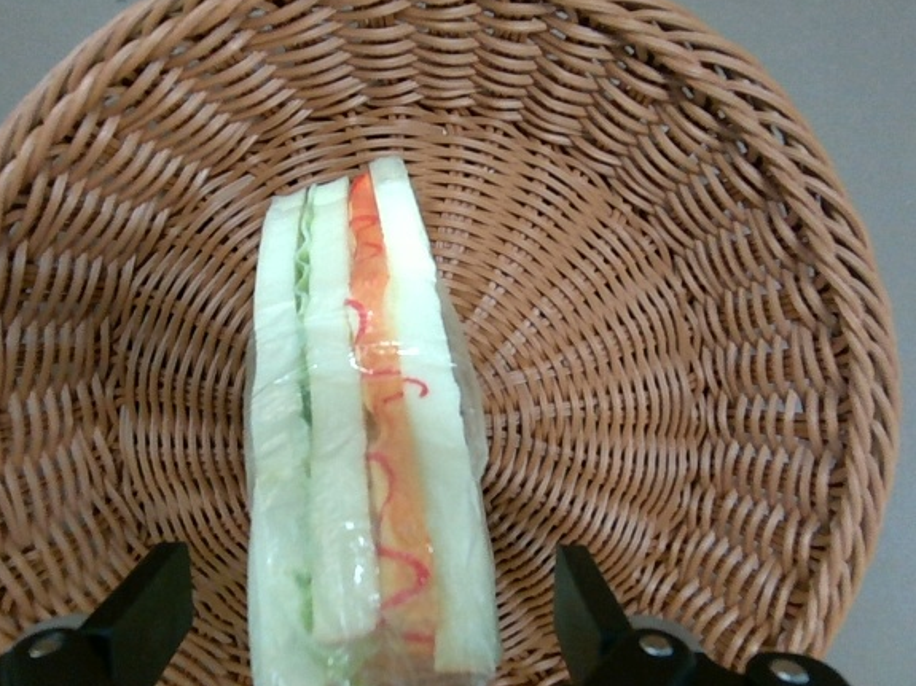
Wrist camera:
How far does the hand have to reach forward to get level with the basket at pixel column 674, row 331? 6.9 centimetres
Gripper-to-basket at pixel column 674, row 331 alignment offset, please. 10.4 centimetres right / 5.1 centimetres up
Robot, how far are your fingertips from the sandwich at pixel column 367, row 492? 4.3 centimetres
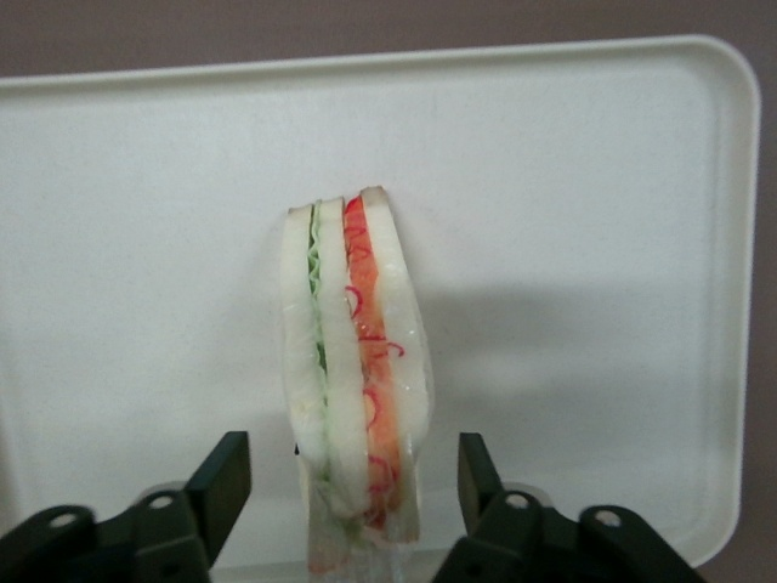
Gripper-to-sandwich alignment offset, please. 0.0 centimetres left / 2.3 centimetres up
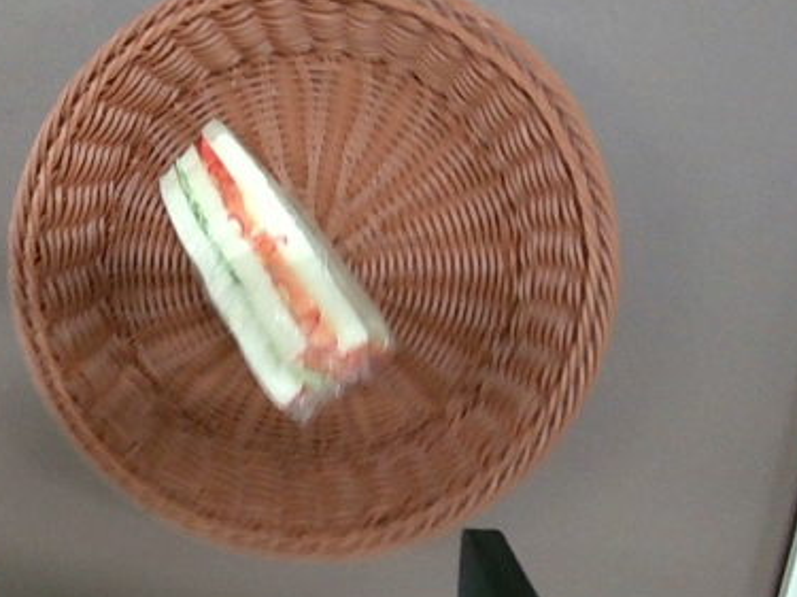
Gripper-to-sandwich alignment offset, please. 0.7 centimetres right / 1.6 centimetres up
